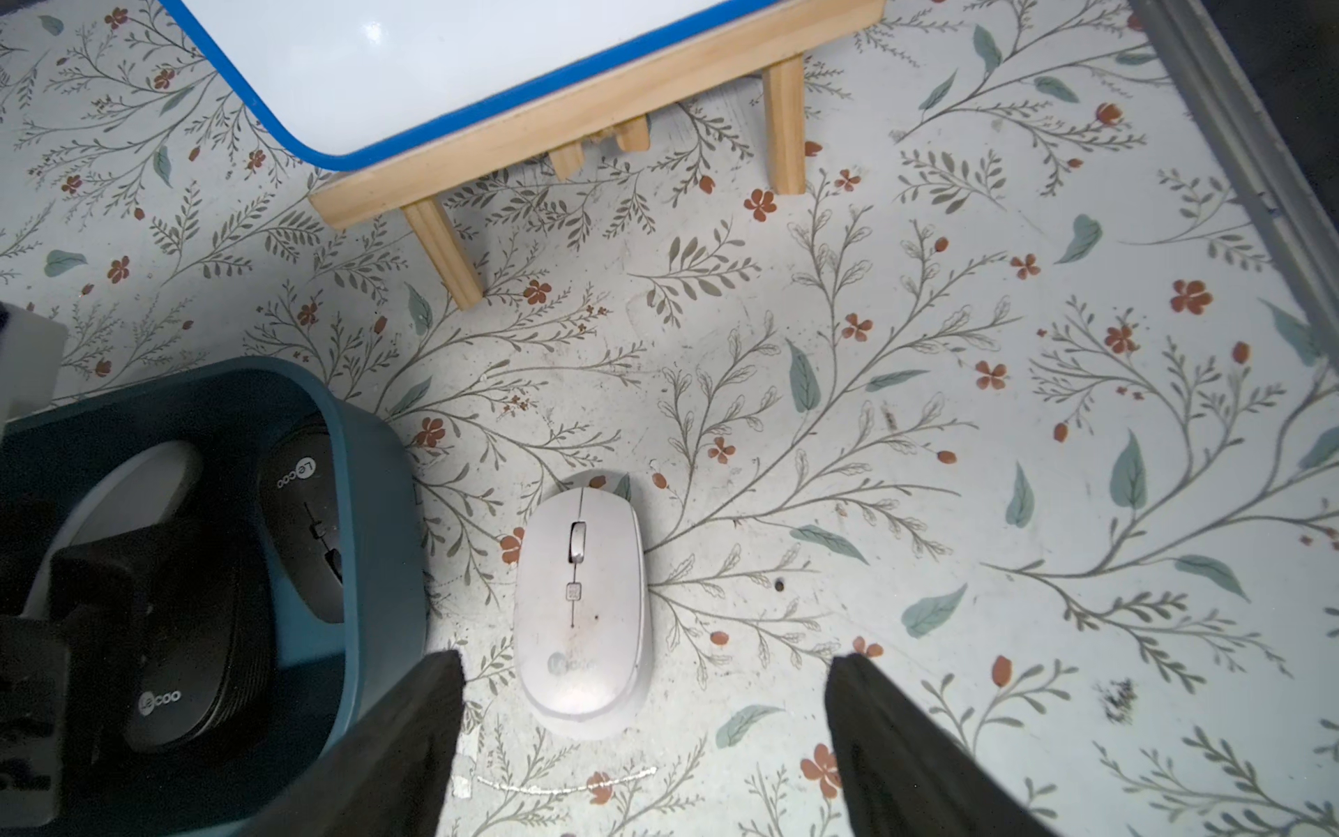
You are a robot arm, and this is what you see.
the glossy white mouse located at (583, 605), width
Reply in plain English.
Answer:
About 5.8 cm across.
